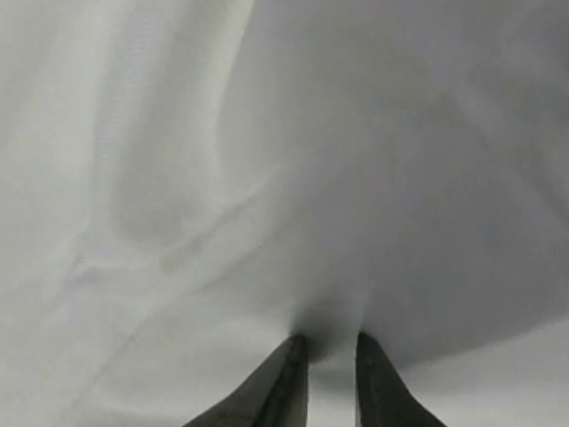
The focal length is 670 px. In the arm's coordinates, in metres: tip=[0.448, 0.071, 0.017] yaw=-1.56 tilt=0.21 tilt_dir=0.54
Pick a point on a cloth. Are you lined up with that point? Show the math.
Cloth: pixel (539, 123)
Where the gripper would land: (330, 350)
Gap right in the image ≈ 0.036 m
Gap up in the image ≈ 0.058 m
Image right, in the arm's axes = (cos(yaw), sin(yaw)) = (cos(-1.56), sin(-1.56)) = (0.011, -1.000)
Image up, in the arm's axes = (-sin(yaw), cos(yaw)) = (1.000, 0.011)
Move = gap right × image right + gap up × image up = 0.036 × (0.011, -1.000) + 0.058 × (1.000, 0.011) = (0.058, -0.035) m
New position = tip + move = (0.448, 0.071) + (0.058, -0.035) = (0.506, 0.036) m
Distance to move = √(0.058² + (-0.035)²) = 0.068 m
Lined up (within 0.02 m)? 0.068 ≥ 0.02, so no
